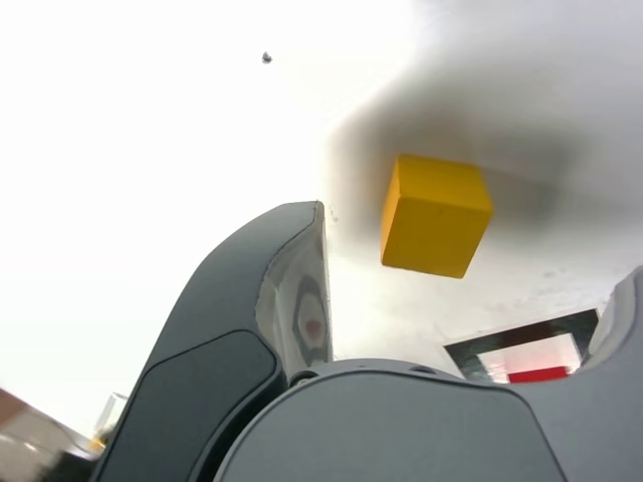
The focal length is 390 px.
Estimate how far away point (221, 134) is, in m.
0.200
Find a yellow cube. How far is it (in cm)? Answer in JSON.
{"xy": [438, 208], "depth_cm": 16.4}
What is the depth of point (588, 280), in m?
0.226
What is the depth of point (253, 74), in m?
0.179
